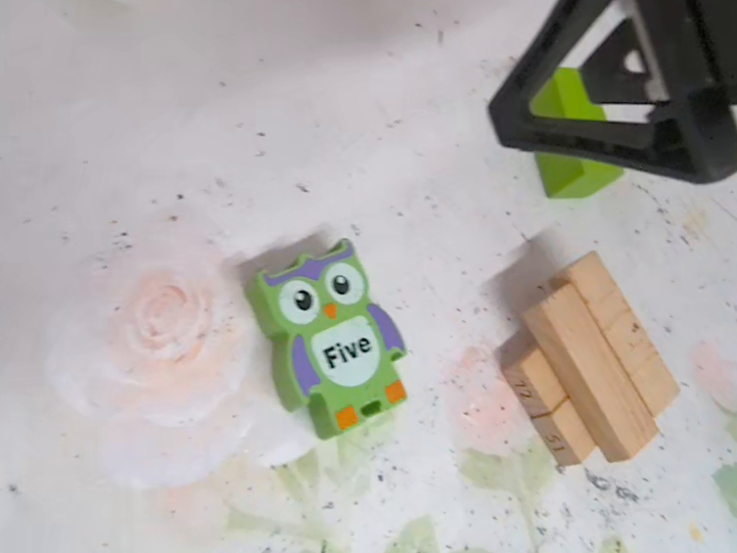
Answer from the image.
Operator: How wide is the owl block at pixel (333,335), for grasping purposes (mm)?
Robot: About 53mm
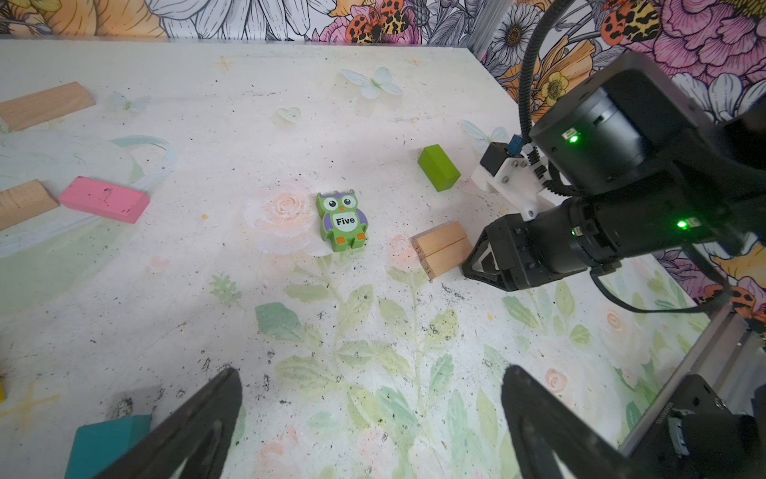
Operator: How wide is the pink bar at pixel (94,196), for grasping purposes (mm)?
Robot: About 31mm
